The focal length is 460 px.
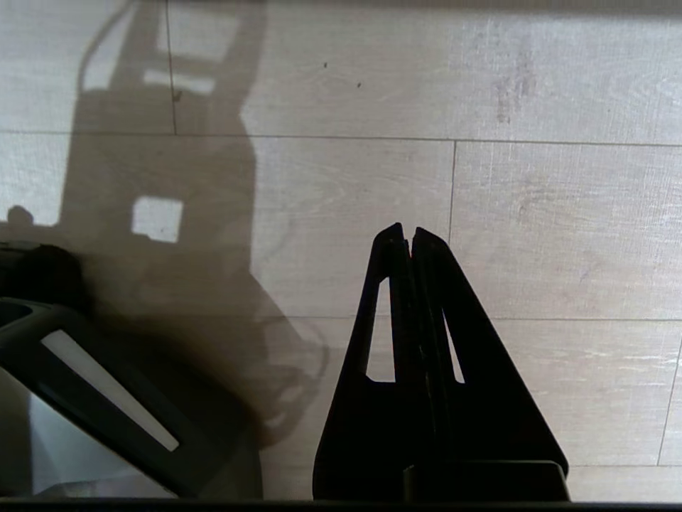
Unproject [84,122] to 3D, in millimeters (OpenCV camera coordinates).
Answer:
(-259, -135, 481)

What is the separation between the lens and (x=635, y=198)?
0.472 m

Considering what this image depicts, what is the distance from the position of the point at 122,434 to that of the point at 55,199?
0.311m

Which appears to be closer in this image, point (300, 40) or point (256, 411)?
point (300, 40)

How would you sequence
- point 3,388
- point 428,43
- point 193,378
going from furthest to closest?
point 193,378 > point 428,43 > point 3,388

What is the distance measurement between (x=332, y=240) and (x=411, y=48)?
209mm

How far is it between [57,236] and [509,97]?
1.630 feet

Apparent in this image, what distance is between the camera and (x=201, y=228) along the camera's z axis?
0.502 metres

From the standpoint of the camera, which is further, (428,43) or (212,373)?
(212,373)

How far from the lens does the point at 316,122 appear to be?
18.48 inches

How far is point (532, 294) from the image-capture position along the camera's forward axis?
503mm

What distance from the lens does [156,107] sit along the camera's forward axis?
47.4 cm

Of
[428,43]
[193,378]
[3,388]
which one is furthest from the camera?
[193,378]

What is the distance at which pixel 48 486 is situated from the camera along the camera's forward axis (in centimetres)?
29.7

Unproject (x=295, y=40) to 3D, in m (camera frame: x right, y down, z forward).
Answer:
(-0.045, -0.211, 0.451)

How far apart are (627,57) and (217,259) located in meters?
0.474

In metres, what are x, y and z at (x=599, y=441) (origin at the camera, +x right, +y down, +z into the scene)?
(0.322, 0.231, 0.549)

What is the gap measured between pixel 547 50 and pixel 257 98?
0.293 m

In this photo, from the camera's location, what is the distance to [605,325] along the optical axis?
50.9 cm

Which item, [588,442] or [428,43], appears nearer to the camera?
[428,43]

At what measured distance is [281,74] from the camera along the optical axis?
0.460 m

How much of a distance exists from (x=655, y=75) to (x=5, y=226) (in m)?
0.696

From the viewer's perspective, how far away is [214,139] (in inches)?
18.84
